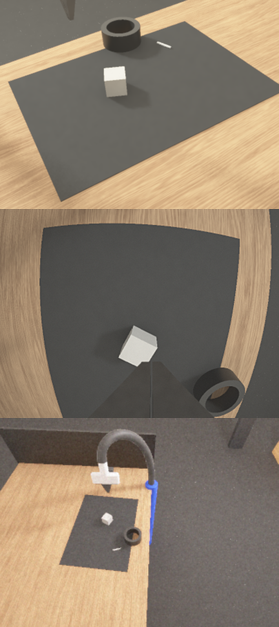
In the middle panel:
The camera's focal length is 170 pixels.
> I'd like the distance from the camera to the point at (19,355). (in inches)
13.3 in
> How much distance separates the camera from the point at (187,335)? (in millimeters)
298 mm
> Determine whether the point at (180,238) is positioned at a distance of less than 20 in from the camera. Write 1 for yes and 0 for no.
1
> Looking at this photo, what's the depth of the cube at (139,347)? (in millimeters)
258 mm
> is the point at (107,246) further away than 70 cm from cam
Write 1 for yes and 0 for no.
0
